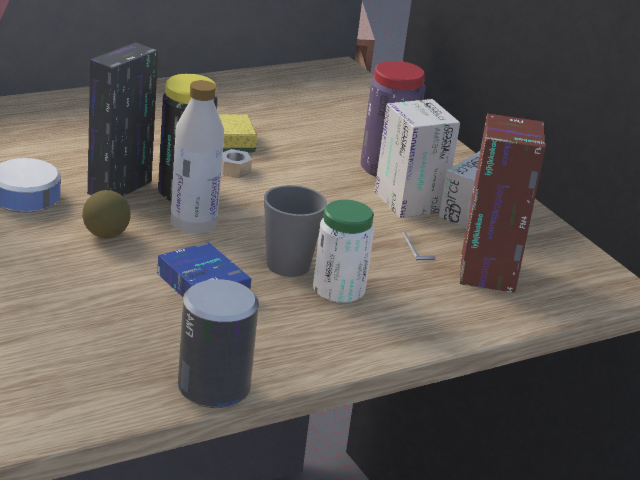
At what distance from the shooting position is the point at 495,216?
1.57 metres

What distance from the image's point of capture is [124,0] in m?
1.95

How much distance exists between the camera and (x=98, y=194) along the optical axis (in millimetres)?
1600

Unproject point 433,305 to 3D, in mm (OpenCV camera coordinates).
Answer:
(131, 75, 1570)

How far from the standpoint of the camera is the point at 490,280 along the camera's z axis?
160.9 centimetres

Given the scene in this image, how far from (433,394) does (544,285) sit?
2.529 feet

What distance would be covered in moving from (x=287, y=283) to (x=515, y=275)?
0.27 metres

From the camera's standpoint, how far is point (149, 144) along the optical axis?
1722mm

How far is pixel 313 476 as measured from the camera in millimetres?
2622

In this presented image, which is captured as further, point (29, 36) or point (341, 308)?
point (29, 36)

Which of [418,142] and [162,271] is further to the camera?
[418,142]

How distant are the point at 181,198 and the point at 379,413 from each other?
40.45 inches

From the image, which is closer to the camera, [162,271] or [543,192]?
[162,271]

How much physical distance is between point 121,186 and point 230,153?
173 mm

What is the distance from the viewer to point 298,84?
2.08 meters

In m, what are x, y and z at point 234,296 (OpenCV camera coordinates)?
(-0.084, 0.055, 1.337)

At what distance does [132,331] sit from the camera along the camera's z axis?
1.46m
